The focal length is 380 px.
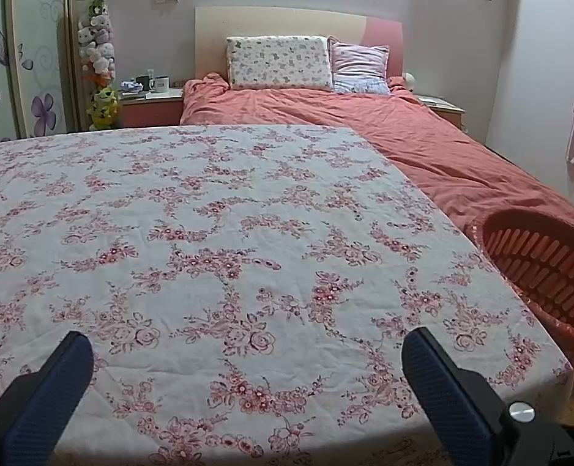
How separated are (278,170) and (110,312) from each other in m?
0.30

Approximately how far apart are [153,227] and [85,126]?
2408 mm

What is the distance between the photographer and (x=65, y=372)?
84 mm

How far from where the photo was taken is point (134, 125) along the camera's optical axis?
2.12 m

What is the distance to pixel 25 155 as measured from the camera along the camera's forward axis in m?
0.49

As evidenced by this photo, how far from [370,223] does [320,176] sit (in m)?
0.12

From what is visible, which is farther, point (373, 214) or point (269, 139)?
point (269, 139)

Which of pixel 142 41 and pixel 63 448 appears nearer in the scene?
pixel 63 448

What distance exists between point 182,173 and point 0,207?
0.23 meters

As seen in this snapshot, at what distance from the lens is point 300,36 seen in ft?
7.21

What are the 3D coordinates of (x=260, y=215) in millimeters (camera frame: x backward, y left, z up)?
(-375, 26, 17)

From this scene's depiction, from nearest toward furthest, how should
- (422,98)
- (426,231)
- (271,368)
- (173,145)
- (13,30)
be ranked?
(271,368)
(426,231)
(173,145)
(13,30)
(422,98)

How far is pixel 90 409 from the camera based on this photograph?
17.2 centimetres

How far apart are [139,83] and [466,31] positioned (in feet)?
8.39

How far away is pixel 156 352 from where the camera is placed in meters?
0.21

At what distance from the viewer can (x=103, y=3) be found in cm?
182.9

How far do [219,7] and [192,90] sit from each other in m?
0.63

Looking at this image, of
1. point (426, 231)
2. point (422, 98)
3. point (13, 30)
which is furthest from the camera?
point (422, 98)

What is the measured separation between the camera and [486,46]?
2.60 metres

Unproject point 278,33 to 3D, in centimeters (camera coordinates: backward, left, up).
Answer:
(-222.8, 3.0, 130.6)

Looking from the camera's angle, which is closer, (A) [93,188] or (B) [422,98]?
(A) [93,188]

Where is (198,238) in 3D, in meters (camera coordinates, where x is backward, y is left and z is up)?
(-0.330, 0.079, -0.005)

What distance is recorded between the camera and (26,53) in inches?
55.83
